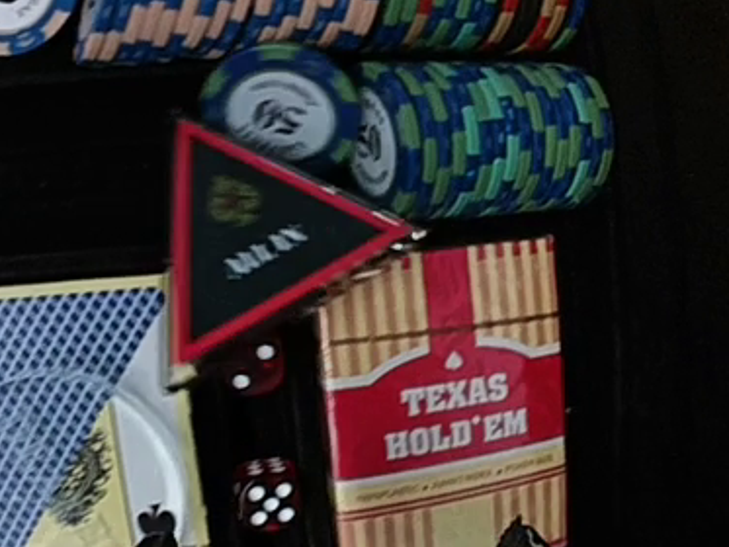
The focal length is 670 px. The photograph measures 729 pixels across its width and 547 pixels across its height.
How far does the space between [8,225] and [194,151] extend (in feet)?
0.185

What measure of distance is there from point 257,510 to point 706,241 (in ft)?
0.448

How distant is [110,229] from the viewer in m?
0.161

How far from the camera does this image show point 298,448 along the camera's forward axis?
169 mm

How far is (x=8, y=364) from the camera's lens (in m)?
0.141

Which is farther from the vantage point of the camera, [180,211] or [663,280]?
[663,280]

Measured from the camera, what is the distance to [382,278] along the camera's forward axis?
16.3 centimetres

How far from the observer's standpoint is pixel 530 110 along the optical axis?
0.151 metres

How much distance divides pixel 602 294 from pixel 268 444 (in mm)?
96

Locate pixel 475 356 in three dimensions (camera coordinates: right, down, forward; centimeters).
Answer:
(2.8, 2.1, 16.8)

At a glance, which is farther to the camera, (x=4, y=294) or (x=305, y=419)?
(x=305, y=419)

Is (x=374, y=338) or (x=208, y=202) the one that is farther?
(x=374, y=338)

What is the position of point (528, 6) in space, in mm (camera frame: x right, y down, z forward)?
(42, -66, 155)

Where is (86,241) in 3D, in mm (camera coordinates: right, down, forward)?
(-70, -7, 159)

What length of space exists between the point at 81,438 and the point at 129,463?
0.51 inches

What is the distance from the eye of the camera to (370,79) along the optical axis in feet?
0.493

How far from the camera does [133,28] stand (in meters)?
0.135

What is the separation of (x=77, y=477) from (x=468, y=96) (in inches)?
5.04

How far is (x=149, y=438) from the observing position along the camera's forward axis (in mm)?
147

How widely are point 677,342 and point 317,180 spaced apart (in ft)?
0.349

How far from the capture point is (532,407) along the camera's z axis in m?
0.173
